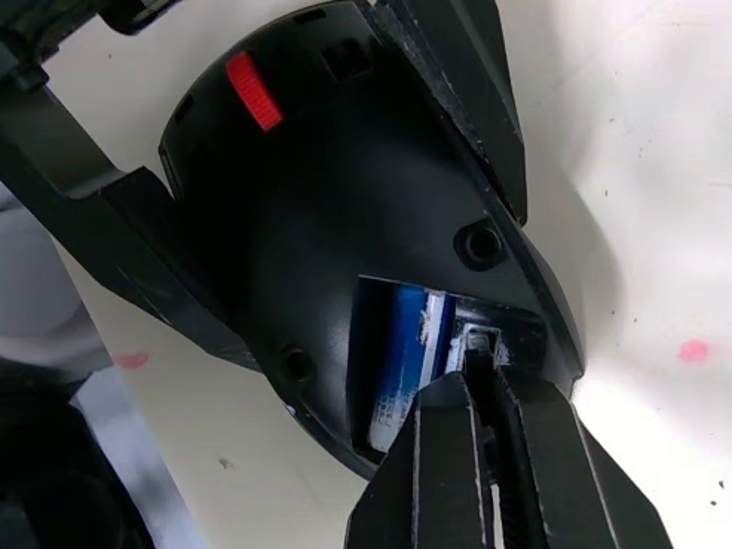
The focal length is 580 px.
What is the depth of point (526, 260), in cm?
10.7
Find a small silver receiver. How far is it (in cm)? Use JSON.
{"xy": [475, 347], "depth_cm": 11.2}
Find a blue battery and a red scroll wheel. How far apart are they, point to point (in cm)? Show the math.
Blue battery: at (406, 364), depth ≈ 11.6 cm
Red scroll wheel: at (254, 89), depth ≈ 11.3 cm
Offset in the image plane ≈ 6.2 cm
Depth offset = 11.6 − 11.3 = 0.3 cm
Straight-line distance = √(offset in the image plane² + depth offset²) = √(6.2² + 0.3²) = 6.2 cm
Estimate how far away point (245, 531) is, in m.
0.147
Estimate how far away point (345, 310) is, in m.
0.111
